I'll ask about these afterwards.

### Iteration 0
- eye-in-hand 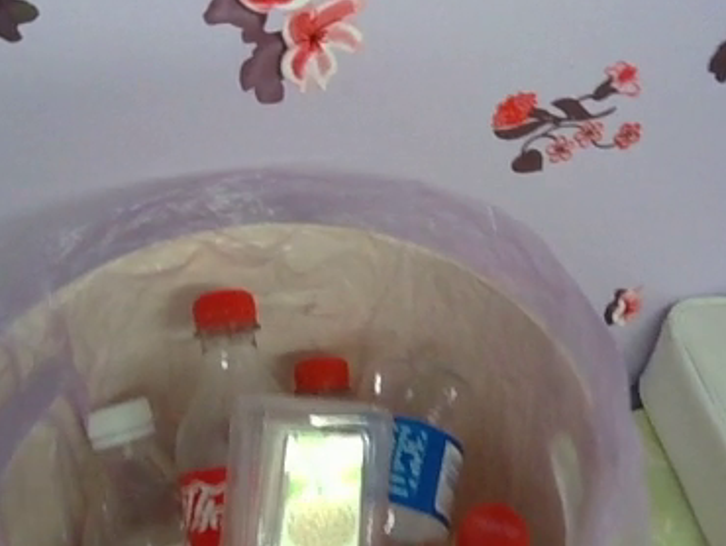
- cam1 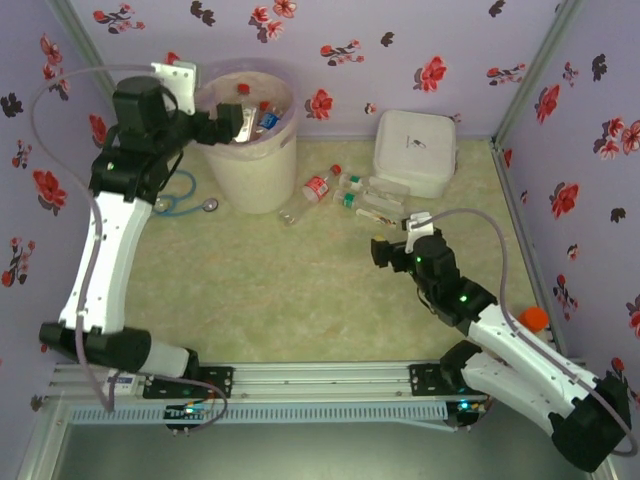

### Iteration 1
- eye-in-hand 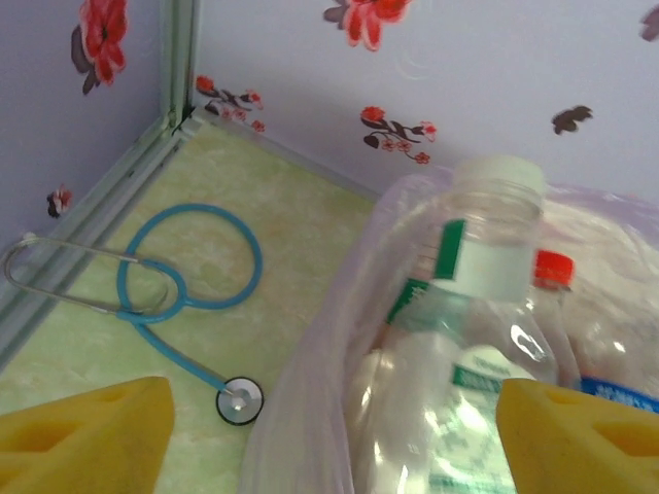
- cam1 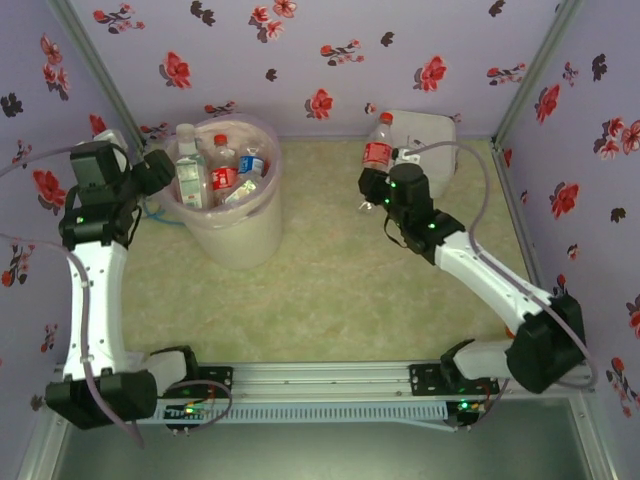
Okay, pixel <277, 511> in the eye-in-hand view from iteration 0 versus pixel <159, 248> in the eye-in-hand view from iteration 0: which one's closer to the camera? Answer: The nearer one is pixel <277, 511> in the eye-in-hand view from iteration 0.
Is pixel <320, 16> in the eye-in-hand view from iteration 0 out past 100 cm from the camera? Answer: No
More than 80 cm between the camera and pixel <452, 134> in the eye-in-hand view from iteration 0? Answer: No
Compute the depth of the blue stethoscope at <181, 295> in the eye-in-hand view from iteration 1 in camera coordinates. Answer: Its depth is about 41.1 cm.
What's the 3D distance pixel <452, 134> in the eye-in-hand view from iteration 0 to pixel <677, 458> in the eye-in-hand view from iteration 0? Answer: It's about 34.8 cm.
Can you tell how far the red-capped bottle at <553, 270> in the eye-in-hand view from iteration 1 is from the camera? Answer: Somewhere near 22.8 cm.
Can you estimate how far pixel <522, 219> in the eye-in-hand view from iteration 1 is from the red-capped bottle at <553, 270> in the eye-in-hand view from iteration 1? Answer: Roughly 7.4 cm.
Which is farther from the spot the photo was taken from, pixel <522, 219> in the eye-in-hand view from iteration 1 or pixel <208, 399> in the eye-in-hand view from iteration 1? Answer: Pixel <208, 399> in the eye-in-hand view from iteration 1.
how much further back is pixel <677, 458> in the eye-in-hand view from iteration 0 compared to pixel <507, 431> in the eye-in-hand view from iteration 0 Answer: 24.7 cm behind.
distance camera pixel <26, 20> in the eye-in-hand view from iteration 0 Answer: About 39.7 cm from the camera.
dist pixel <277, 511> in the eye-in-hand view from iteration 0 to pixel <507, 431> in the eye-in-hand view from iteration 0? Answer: ~15.9 cm
